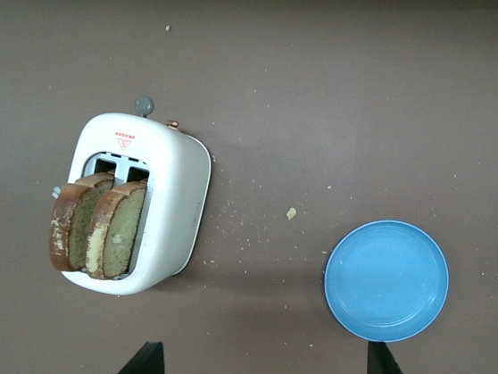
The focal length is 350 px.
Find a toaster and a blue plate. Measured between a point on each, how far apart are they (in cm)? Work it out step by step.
Toaster: pixel (141, 147), depth ≈ 40.9 cm
Blue plate: pixel (387, 270), depth ≈ 56.6 cm
Offset across the image ≈ 37.7 cm
Depth offset = 56.6 - 40.9 = 15.7 cm
Straight-line distance = sqrt(offset across the image^2 + depth offset^2) = sqrt(37.7^2 + 15.7^2) = 40.8 cm
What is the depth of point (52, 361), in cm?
59.7
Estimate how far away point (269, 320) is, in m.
0.583
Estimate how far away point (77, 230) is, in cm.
36.1
